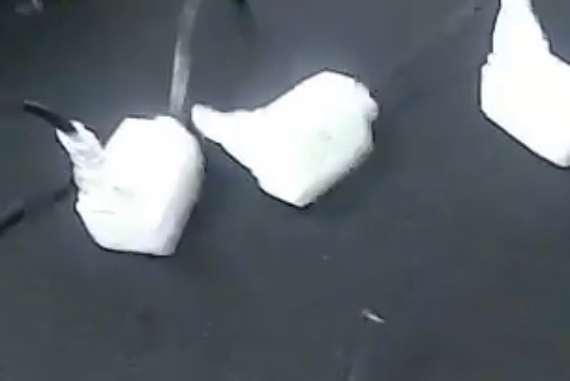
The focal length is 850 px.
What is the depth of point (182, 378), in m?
0.29
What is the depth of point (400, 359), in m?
0.29
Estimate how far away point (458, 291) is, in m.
0.30
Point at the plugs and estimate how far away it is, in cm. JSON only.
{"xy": [137, 184], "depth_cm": 31.4}
